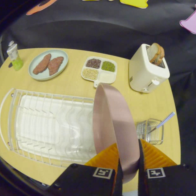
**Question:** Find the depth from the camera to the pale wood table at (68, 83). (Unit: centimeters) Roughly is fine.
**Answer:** The pale wood table at (68, 83) sits about 44 cm away.

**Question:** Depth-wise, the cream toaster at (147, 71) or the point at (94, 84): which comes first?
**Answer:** The cream toaster at (147, 71), by the look of it.

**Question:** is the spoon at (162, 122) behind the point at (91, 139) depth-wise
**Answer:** no

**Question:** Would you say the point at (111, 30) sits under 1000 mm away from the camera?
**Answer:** yes

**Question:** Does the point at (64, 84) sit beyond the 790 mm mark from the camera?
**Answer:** no

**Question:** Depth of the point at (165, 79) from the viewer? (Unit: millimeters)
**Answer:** Depth: 334 mm.

